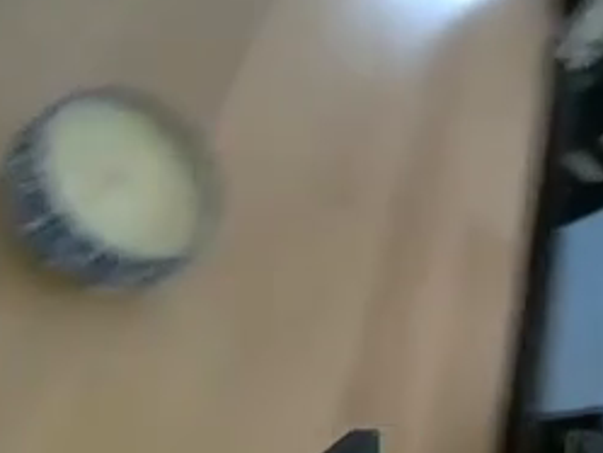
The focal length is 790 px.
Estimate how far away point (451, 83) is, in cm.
44.6
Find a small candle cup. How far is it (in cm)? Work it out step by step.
Position in the image: (107, 190)
Edges: (8, 190), (207, 190)
Size in the image = 207 − 8 = 199 px
Physical size ≈ 6.1 cm
Distance = focal length × physical size / size in the image = 790 × 6.1 / 199 = 24.2 cm
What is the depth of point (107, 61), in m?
0.289
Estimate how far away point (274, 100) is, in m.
0.343
